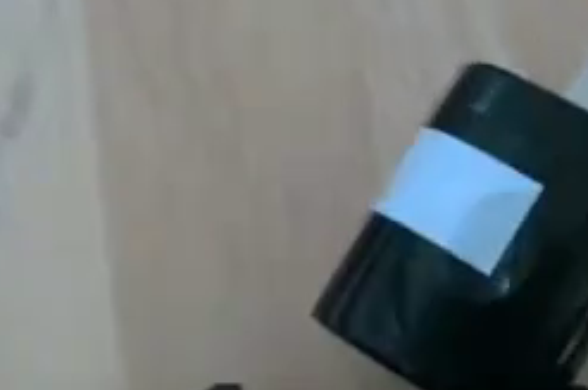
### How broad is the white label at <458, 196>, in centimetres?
1.6

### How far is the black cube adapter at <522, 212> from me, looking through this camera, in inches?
3.4

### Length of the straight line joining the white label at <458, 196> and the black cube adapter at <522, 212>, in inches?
0.3

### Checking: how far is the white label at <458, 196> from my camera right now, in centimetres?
8.8

